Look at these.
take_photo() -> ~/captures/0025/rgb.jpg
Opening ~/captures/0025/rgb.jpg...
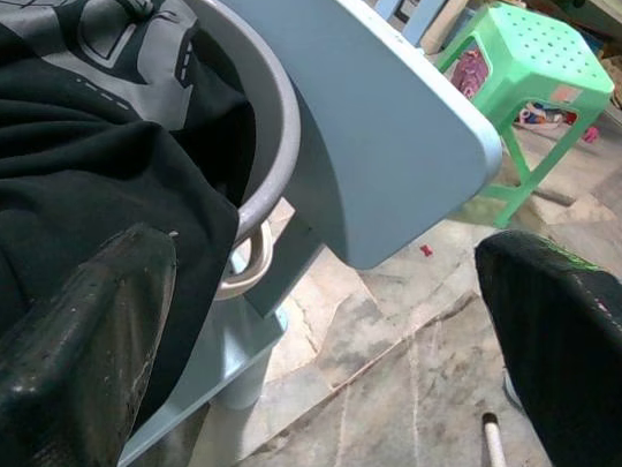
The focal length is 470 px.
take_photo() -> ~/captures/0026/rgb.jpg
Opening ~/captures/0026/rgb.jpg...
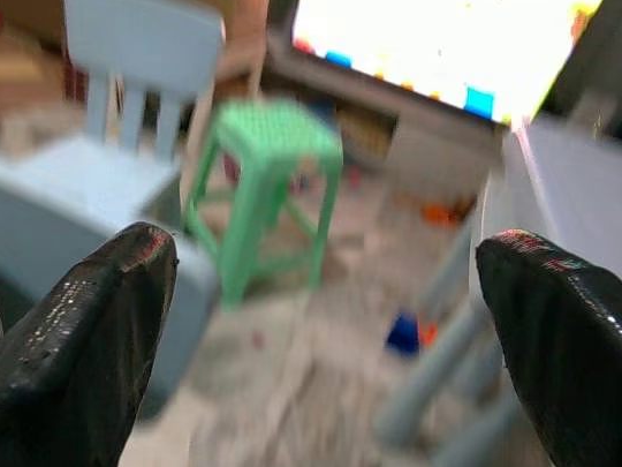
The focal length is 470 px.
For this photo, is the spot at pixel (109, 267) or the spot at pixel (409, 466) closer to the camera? the spot at pixel (109, 267)
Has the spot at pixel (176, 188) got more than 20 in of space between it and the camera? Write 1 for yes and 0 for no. 1
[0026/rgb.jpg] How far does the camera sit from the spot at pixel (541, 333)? I'd estimate 3.2 in.
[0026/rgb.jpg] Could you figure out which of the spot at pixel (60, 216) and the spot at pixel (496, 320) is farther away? That's the spot at pixel (60, 216).
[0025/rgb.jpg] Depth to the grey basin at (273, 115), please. I'd estimate 13.6 in.
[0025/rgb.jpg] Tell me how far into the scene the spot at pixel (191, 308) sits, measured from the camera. The camera is 8.7 in from the spot at pixel (191, 308).
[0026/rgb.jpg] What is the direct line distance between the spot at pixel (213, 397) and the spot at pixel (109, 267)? 34.8 in or so.
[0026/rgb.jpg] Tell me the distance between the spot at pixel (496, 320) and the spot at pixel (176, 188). I get 37.9 in.
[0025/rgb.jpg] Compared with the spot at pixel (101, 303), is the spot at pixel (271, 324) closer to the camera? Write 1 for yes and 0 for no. 0
